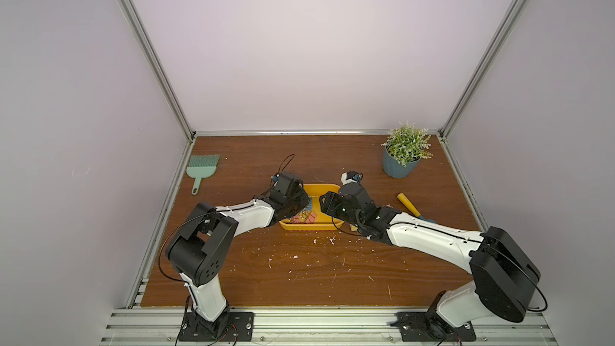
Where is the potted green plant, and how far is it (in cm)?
(405, 145), 95.7 cm
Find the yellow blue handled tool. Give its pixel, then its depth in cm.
(401, 197), 99.7 cm
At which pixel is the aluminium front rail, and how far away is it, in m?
(323, 324), 0.762 m
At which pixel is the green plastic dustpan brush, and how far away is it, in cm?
(200, 166), 112.2 cm
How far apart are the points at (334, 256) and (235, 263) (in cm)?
32.0
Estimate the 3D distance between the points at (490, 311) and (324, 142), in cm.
84.9
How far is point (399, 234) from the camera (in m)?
0.576
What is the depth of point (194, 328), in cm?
74.5
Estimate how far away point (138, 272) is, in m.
0.901
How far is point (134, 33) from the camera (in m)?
0.889
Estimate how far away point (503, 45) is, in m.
0.919
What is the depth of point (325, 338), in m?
0.738
